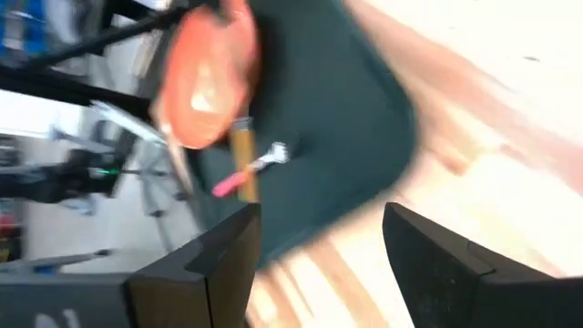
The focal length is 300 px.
[request] Of the two, the surface at 282,134 and the surface at 535,173, which one is farther back?
[reply] The surface at 282,134.
[request] how far is it the surface at 279,98 to the surface at 275,272
[reply] Roughly 23.0 cm.
[request] Quick one: depth of the surface at 332,177?
[reply] Roughly 33.4 cm.
